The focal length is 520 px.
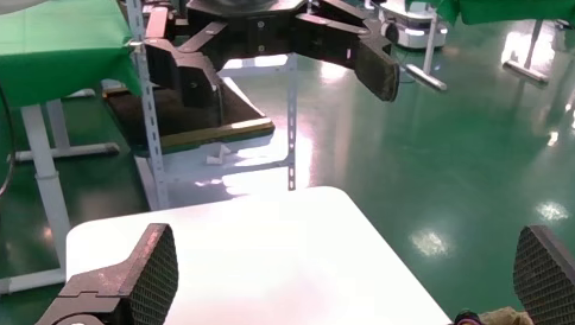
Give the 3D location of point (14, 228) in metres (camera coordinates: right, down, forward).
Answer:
(-1.125, 0.276, 2.171)

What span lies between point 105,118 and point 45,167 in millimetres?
1606

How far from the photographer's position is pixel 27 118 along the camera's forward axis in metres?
1.503

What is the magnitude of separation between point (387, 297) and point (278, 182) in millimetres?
1345

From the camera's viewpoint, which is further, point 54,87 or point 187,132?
point 187,132

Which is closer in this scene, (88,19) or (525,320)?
(525,320)

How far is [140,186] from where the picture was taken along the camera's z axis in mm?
2436

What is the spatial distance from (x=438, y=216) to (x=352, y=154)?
2.121 ft

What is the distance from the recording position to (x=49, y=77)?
142.4 centimetres

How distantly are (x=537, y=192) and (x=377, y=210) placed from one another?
0.743 meters

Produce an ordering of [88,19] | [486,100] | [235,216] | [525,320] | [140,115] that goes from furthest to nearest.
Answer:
[486,100], [140,115], [88,19], [235,216], [525,320]

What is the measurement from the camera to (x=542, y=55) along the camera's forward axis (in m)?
3.959

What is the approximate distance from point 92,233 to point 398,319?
606 millimetres

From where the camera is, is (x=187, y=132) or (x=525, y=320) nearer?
(x=525, y=320)

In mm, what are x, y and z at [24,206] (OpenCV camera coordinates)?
(-1154, 200, 2316)

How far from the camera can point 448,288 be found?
173.8 centimetres

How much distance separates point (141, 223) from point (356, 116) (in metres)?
2.144

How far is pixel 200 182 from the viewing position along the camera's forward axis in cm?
198.9

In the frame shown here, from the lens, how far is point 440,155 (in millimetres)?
2589

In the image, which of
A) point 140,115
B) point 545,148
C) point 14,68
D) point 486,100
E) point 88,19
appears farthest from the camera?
point 486,100

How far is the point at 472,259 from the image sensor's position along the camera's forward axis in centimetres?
186.9

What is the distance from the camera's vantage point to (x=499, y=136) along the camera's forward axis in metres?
2.745

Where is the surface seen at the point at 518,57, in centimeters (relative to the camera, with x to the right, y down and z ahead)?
(174.2, -78.7, 388.6)
